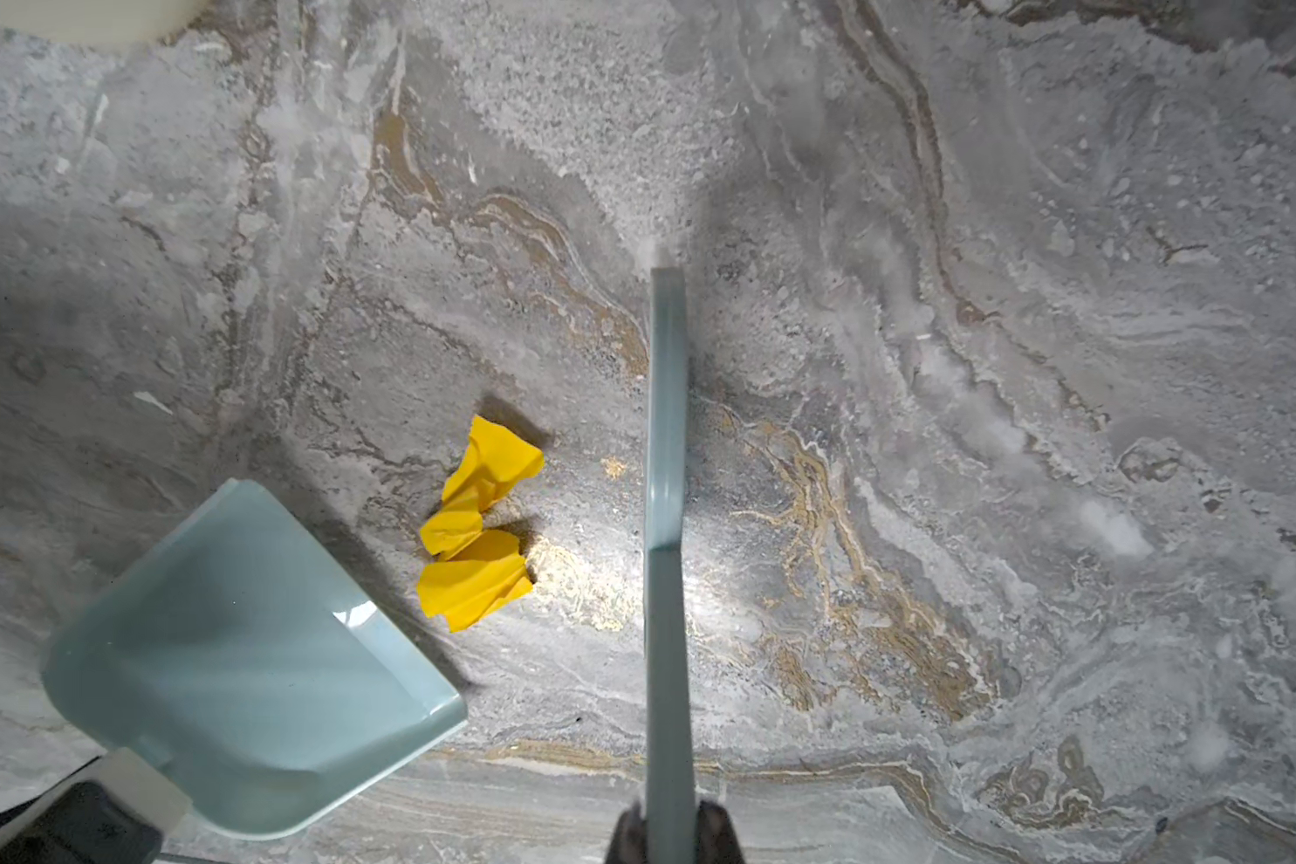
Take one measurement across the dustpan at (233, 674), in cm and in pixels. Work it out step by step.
Physical size: about 13.5 cm
Endpoints: (132, 566), (347, 797)
Size in the image = sqrt((347 - 132)^2 + (797 - 566)^2) = 316 px
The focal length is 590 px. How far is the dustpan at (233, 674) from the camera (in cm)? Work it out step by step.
Depth = focal length * physical size / size in the image = 590 * 13.5 / 316 = 25.2 cm
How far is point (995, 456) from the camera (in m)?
0.218
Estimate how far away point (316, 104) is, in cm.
19.7
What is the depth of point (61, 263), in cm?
22.0
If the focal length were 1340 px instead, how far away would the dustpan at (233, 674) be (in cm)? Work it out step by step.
Depth = focal length * physical size / size in the image = 1340 * 13.5 / 316 = 57.2 cm
